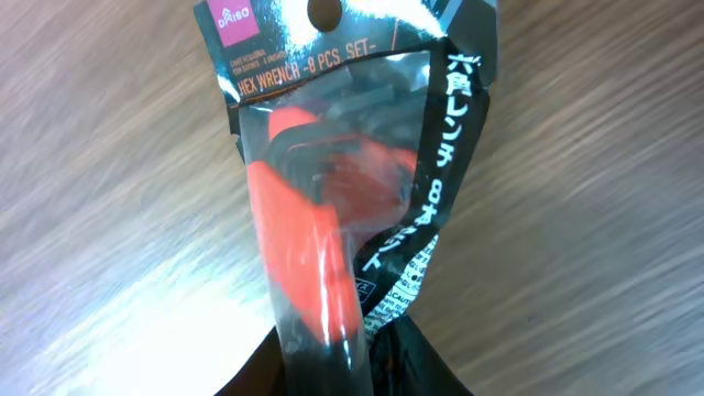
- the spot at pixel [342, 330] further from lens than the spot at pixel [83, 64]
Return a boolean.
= false
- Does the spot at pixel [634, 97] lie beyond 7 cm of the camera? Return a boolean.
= true
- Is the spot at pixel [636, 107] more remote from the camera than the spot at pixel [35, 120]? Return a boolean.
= false
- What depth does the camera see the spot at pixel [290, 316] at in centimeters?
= 6.6
